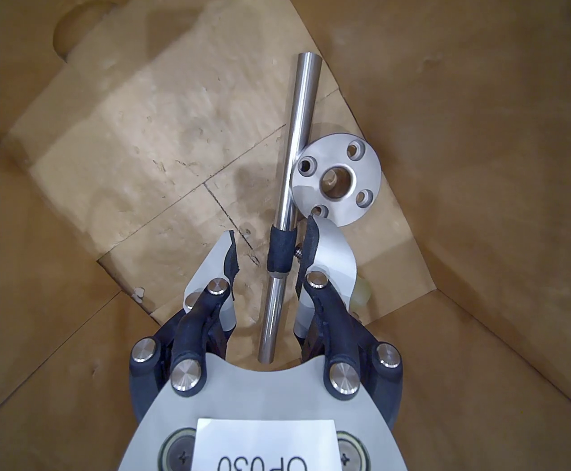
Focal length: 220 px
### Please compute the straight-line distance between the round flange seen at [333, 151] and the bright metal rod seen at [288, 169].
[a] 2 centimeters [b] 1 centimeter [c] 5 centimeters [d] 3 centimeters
d

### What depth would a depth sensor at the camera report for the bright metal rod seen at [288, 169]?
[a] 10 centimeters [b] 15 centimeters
b

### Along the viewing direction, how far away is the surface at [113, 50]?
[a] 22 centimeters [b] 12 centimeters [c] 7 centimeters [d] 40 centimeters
b

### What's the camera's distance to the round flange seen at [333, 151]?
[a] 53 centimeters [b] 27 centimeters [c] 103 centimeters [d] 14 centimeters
d

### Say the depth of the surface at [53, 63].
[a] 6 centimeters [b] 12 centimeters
b

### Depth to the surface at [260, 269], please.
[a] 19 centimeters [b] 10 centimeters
a

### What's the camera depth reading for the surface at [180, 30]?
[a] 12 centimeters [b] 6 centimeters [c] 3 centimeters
a

